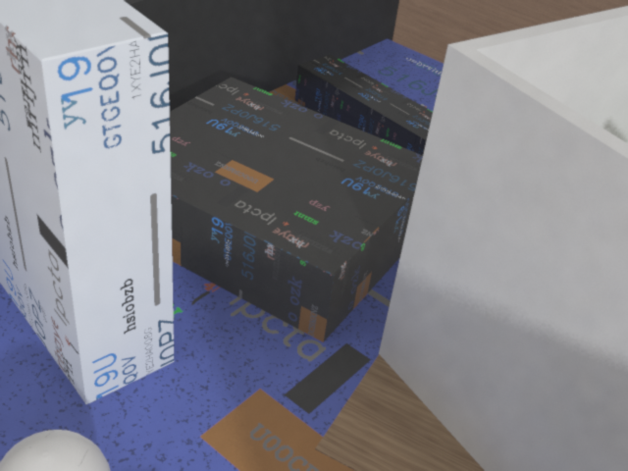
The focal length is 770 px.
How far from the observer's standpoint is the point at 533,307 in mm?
375

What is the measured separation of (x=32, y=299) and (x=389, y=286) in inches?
9.62

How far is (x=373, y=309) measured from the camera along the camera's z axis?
1.780 feet

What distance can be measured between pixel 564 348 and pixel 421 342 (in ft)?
0.372

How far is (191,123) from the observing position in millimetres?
594

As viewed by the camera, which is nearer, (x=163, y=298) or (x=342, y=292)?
(x=163, y=298)

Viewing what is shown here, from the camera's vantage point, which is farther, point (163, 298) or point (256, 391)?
point (256, 391)

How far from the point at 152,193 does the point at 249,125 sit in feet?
0.711

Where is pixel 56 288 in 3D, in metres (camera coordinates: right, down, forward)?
(-0.139, 0.029, 0.418)

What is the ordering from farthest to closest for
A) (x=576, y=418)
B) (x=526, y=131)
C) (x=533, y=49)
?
(x=533, y=49) → (x=576, y=418) → (x=526, y=131)

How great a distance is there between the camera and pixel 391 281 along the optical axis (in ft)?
1.863

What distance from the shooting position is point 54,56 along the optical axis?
0.320 metres

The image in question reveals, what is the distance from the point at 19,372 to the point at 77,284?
0.356ft

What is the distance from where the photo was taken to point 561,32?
1.319ft

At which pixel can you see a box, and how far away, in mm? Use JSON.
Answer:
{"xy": [286, 203], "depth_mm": 526}

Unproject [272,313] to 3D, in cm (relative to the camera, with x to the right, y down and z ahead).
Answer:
(-2.8, 5.3, 52.6)

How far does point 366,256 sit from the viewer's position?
0.515m

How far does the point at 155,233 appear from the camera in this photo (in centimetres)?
41.3
